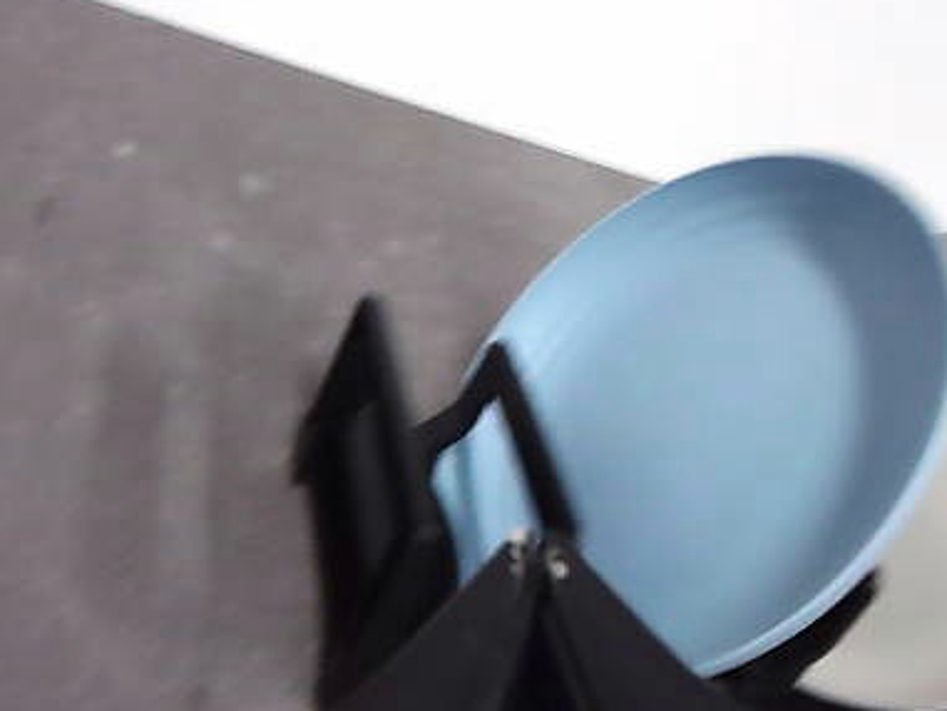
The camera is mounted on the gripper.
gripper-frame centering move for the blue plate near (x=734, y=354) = 7 centimeters right / 7 centimeters down
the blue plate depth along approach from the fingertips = 27 centimeters
